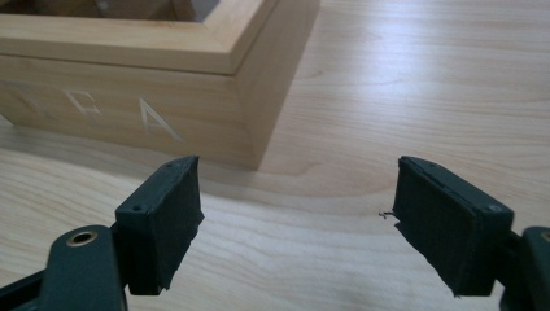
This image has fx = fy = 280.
Estimate the camera's range to the spot at pixel (305, 224). Roughly is fine. Spell it out. sixteen centimetres
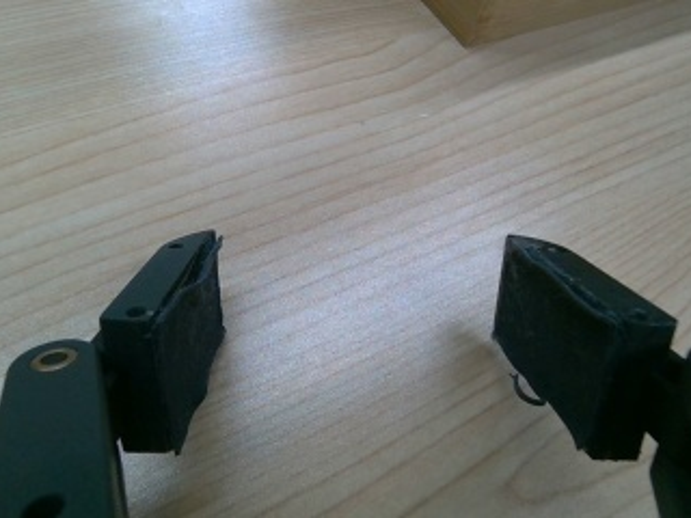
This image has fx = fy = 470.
Estimate the camera's range to the spot at pixel (327, 393). Roughly is fine. Spell it out. ten centimetres
